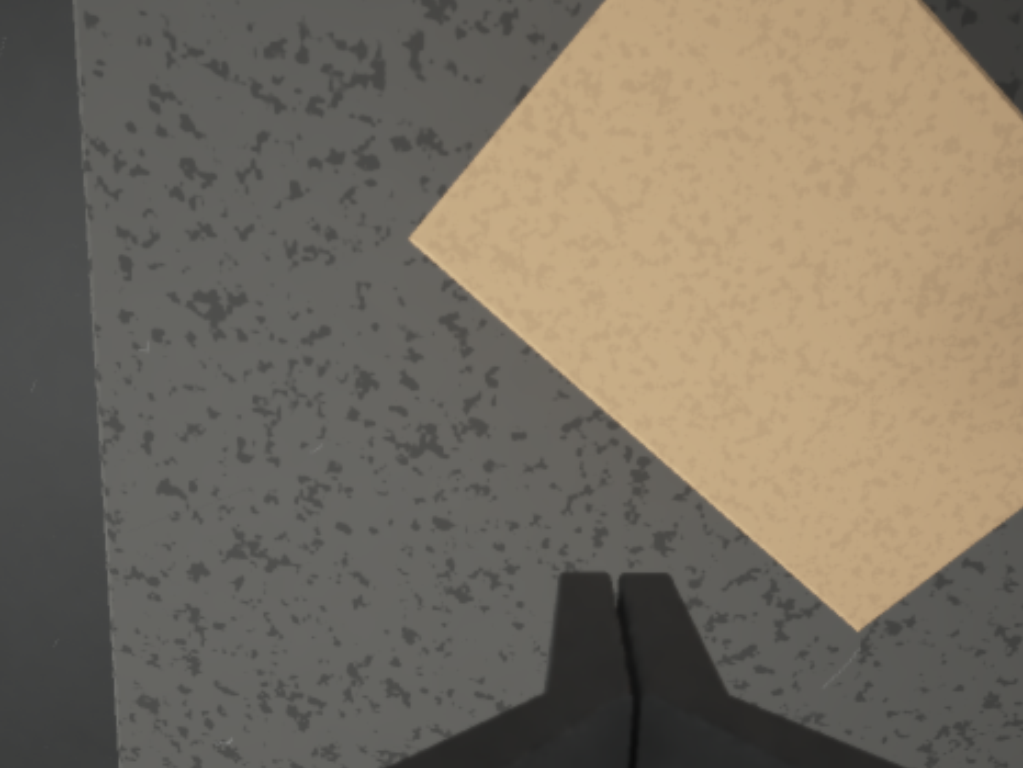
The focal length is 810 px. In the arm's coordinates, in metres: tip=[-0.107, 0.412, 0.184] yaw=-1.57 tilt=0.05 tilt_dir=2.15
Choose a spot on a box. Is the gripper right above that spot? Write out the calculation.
Box: pixel (813, 246)
Where the gripper would land: (586, 357)
Offset right in the image ≈ 0.031 m
Offset up in the image ≈ 0.035 m
Image right, in the arm's axes = (cos(yaw), sin(yaw)) = (cos(-1.57), sin(-1.57)) = (0.001, -1.000)
Image up, in the arm's axes = (-sin(yaw), cos(yaw)) = (1.000, 0.001)
Move = offset right × image right + offset up × image up = 0.031 × (0.001, -1.000) + 0.035 × (1.000, 0.001) = (0.035, -0.031) m
Target = tip + move = (-0.107, 0.412) + (0.035, -0.031) = (-0.072, 0.381) m
Distance to move = √(0.035² + (-0.031)²) = 0.047 m
Lined up (within 0.02 m)? 0.047 ≥ 0.02, so no
